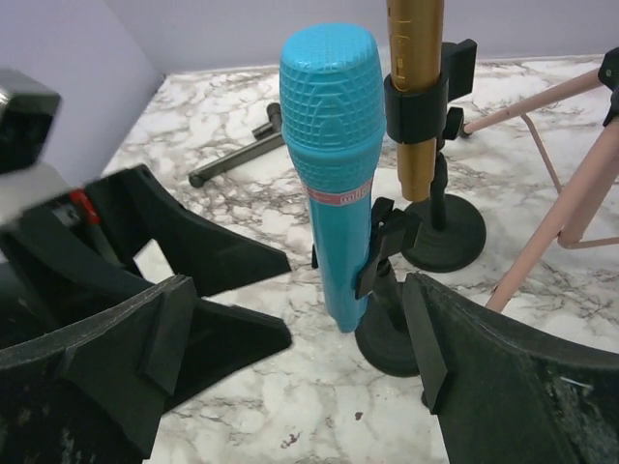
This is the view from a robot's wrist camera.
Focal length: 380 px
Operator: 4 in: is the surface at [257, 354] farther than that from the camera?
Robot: Yes.
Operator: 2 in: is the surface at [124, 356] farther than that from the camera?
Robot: Yes.
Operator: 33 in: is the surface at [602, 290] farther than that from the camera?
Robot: No.
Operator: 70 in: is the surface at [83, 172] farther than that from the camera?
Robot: No.
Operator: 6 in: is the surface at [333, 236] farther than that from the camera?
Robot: Yes.
